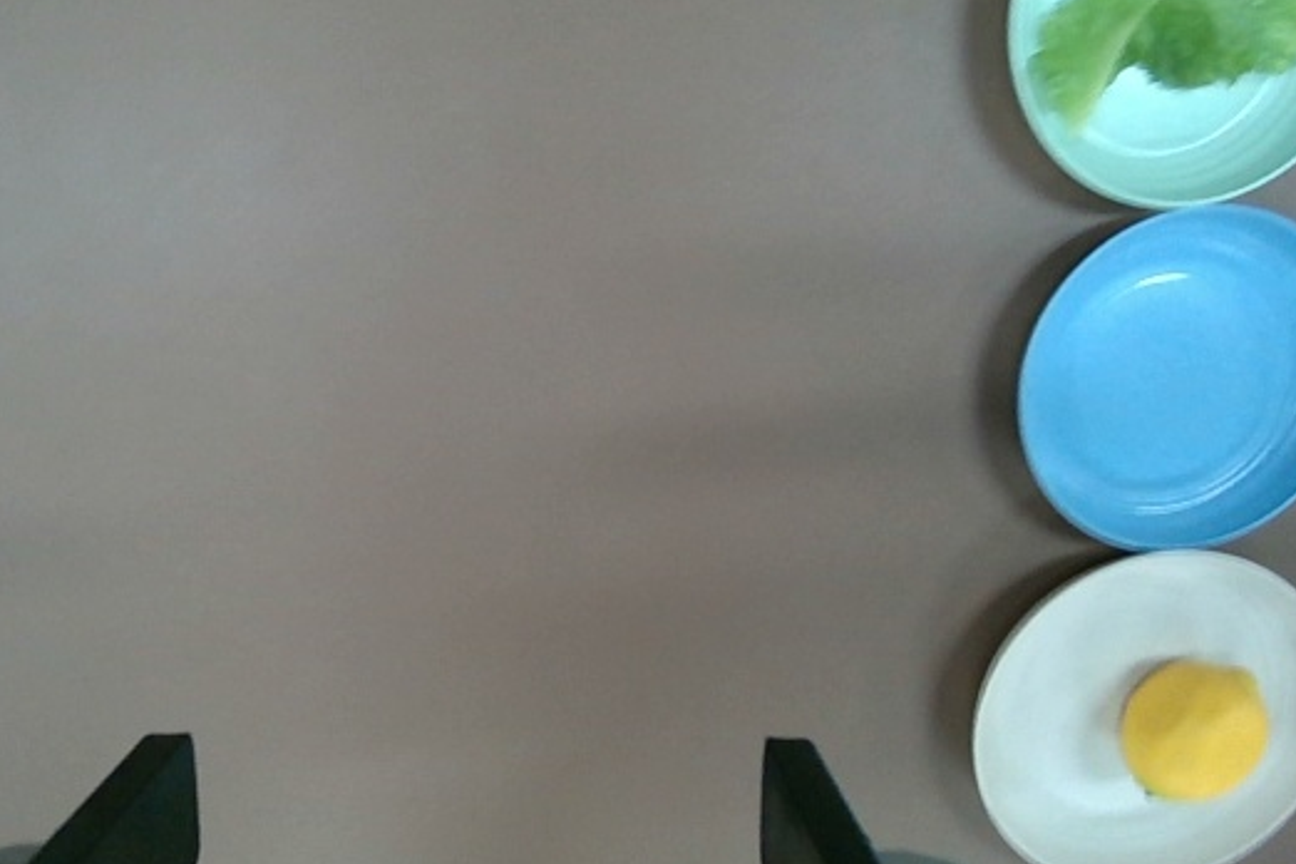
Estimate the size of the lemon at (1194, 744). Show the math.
True size ≈ 8.1 cm
Edges: (1194, 661), (1194, 800)
Apparent size = 800 − 661 = 139 px
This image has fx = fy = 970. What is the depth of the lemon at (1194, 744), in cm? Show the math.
Distance = focal length × true size / apparent size = 970 × 8.1 / 139 = 56.5 cm
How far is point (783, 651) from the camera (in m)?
0.59
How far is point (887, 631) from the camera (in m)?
0.59
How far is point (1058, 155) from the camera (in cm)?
50.6
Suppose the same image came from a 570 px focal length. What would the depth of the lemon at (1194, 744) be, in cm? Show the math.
Distance = focal length × true size / apparent size = 570 × 8.1 / 139 = 33.2 cm
